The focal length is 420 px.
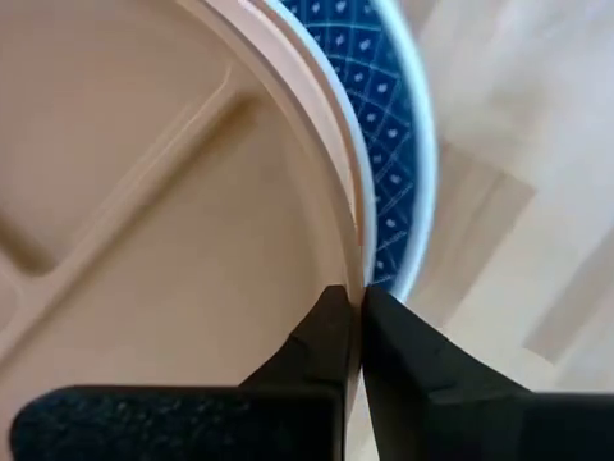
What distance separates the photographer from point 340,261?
0.11m

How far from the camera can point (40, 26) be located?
11.7 cm

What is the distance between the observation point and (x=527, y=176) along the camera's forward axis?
0.527 ft

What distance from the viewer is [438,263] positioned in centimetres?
17.5

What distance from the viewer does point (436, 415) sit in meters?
0.05

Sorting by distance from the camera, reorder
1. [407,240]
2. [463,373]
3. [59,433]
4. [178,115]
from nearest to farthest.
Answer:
[59,433]
[463,373]
[178,115]
[407,240]

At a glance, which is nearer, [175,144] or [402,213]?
[175,144]

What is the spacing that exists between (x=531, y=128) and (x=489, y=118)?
0.052 ft

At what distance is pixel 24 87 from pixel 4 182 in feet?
0.10

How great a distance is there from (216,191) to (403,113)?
0.07 metres

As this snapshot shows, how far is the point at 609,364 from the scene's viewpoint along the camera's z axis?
162mm

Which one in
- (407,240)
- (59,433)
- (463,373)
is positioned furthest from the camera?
(407,240)

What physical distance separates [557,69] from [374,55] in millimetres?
69

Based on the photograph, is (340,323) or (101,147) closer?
(340,323)

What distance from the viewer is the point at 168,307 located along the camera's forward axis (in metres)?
0.13

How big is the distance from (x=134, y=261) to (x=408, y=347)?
91mm

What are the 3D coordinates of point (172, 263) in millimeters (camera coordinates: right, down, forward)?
(-41, 10, 126)

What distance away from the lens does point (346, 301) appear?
9.3 cm

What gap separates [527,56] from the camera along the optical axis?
155 mm

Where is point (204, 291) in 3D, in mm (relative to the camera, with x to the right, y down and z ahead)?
(-31, 18, 125)

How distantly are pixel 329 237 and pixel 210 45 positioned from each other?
2.40 inches

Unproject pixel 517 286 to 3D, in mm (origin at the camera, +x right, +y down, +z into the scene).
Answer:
(85, 23, 168)

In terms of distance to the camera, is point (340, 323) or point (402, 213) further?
point (402, 213)
